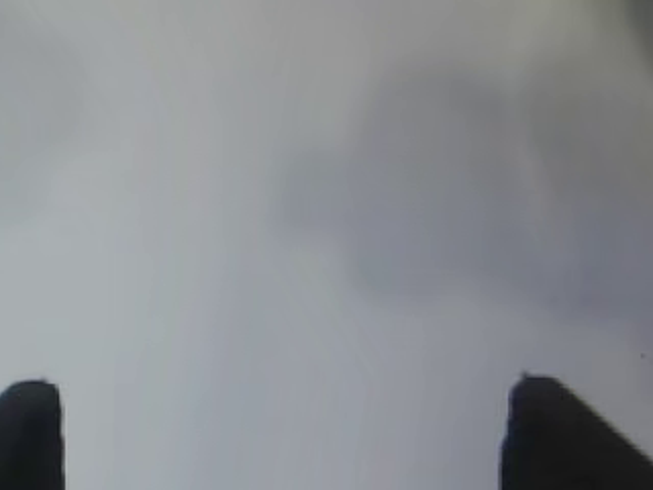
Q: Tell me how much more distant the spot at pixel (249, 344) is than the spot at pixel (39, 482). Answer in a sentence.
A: The difference in camera distance, the spot at pixel (249, 344) minus the spot at pixel (39, 482), is 5.9 inches.
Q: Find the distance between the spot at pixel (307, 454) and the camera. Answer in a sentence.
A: The z-distance from the camera to the spot at pixel (307, 454) is 10.1 inches.
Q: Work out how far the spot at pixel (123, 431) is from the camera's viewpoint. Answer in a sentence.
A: The distance from the camera to the spot at pixel (123, 431) is 9.9 inches.
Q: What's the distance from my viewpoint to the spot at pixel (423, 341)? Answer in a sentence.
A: In camera coordinates, the spot at pixel (423, 341) has a depth of 10.3 inches.
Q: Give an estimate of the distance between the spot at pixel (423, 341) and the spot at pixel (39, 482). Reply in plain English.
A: Straight-line distance, the spot at pixel (423, 341) to the spot at pixel (39, 482): 6.5 inches.
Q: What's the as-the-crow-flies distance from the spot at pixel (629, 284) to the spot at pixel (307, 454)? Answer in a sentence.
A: The segment joining the spot at pixel (629, 284) and the spot at pixel (307, 454) has a length of 3.8 inches.
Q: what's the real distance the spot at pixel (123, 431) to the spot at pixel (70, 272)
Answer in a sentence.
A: The 3D distance between the spot at pixel (123, 431) and the spot at pixel (70, 272) comes to 1.7 inches.
